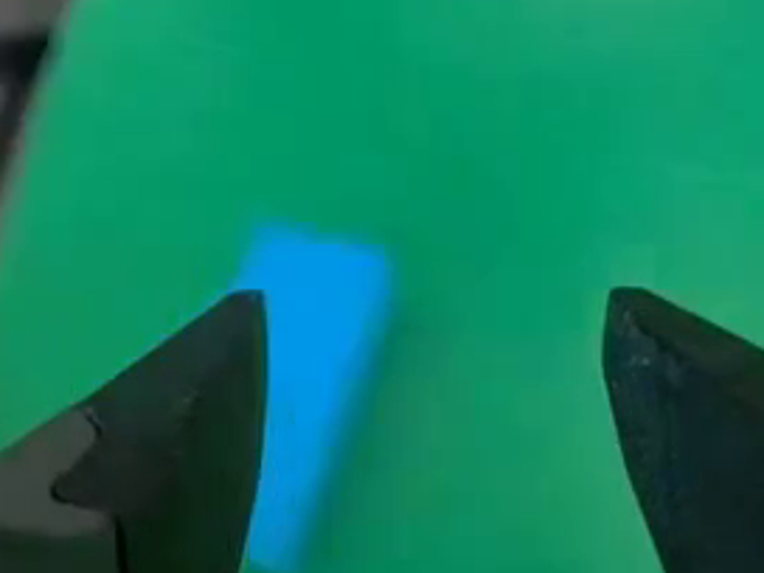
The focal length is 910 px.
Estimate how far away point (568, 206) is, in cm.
19.4
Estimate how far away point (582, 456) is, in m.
0.167
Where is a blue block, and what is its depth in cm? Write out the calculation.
Pixel: (318, 276)
Endpoints: (262, 566), (322, 240)
Size in the image = √((322 - 262)² + (566 - 240)²) = 331 px
Real size ≈ 6.0 cm
Distance from the camera = focal length · real size / size in the image = 910 · 6.0 / 331 = 16.5 cm
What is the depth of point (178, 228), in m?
0.205
